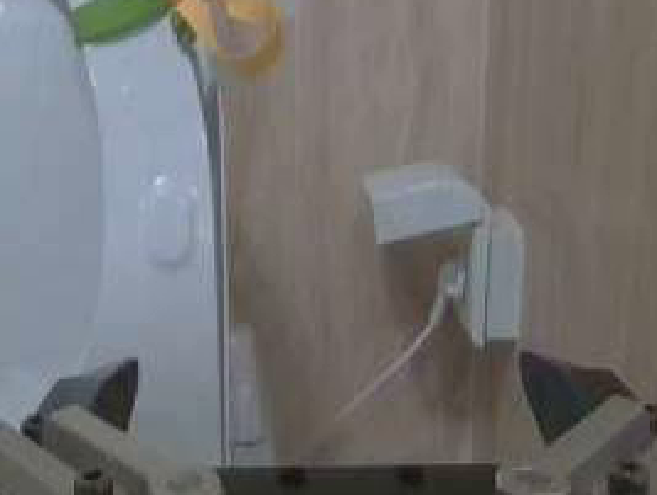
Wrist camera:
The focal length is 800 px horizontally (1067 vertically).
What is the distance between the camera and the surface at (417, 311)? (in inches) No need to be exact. ~38 inches
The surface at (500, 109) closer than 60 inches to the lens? yes
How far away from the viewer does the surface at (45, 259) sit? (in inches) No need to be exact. ~25 inches
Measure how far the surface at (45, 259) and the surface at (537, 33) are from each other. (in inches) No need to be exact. ~19 inches
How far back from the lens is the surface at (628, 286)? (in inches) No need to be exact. ~24 inches
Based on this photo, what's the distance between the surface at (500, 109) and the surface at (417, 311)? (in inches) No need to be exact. ~8 inches
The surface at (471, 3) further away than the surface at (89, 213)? yes
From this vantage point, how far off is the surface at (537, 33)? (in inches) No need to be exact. ~31 inches
